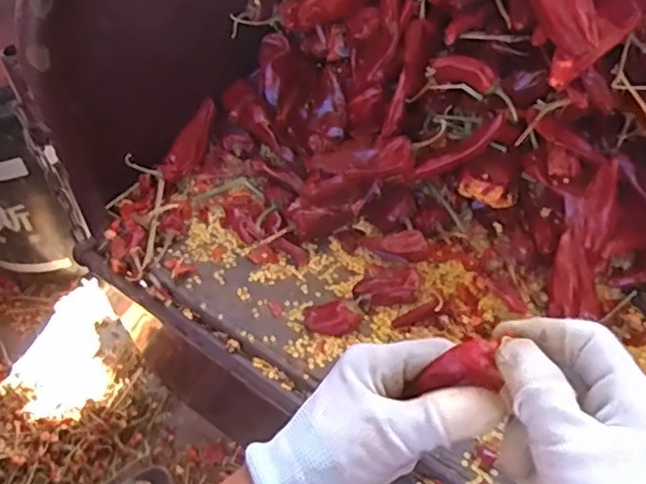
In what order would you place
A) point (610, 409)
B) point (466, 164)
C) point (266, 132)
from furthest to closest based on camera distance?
1. point (266, 132)
2. point (466, 164)
3. point (610, 409)

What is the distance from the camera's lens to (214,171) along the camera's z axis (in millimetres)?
534

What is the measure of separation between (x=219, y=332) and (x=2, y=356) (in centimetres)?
61.7

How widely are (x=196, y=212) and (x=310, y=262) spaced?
0.352 feet

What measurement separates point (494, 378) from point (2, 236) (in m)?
0.767

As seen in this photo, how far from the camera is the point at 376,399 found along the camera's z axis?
31.7 cm

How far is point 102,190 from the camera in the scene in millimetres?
478

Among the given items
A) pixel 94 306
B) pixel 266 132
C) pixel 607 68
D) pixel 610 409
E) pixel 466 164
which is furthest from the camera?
pixel 94 306

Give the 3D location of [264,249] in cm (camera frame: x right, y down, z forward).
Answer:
(-4.7, 0.5, 47.6)

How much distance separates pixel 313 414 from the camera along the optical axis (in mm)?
323

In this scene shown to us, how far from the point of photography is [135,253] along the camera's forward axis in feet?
1.522

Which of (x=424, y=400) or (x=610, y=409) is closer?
(x=610, y=409)

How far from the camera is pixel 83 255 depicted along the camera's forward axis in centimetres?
48.6

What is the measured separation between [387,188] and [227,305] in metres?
0.157

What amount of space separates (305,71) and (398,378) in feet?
1.016

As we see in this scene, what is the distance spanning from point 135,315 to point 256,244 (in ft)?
1.607

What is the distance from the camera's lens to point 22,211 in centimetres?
82.5

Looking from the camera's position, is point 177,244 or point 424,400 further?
point 177,244

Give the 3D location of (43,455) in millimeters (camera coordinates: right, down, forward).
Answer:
(-376, 286, 812)

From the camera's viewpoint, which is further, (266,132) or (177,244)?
(266,132)

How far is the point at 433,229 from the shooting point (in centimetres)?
47.8

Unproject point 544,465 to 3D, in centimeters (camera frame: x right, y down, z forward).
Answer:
(9.3, 9.4, 27.0)

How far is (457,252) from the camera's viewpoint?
0.471m
